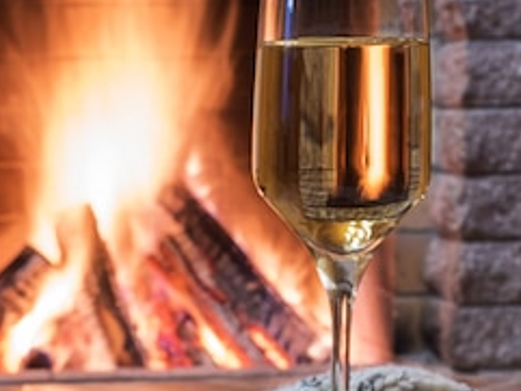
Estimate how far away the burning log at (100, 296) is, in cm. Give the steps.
Edge pixels: (68, 214), (128, 369)
Physical span ≈ 22.8 cm
Span in the image = √((128 - 68)² + (369 - 214)²) = 166 px
Focal length ≈ 1700 px
Depth = focal length × physical span / span in the image = 1700 × 22.8 / 166 = 233.5 cm
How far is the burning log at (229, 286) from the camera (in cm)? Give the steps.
Edge pixels: (164, 194), (308, 363)
Physical span ≈ 30.6 cm
Span in the image = √((308 - 164)² + (363 - 194)²) = 222 px
Depth = focal length × physical span / span in the image = 1700 × 30.6 / 222 = 234.3 cm
